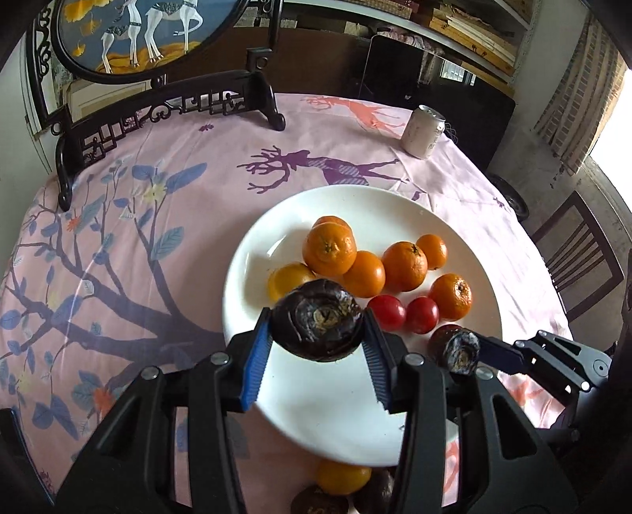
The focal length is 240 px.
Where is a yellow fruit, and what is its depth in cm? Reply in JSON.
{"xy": [292, 275], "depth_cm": 17.0}
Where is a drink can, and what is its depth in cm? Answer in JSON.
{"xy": [424, 127], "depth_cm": 34.6}
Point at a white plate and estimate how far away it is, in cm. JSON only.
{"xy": [326, 405], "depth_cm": 14.8}
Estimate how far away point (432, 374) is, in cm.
6.7
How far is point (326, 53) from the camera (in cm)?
76.7
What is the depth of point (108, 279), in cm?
17.2
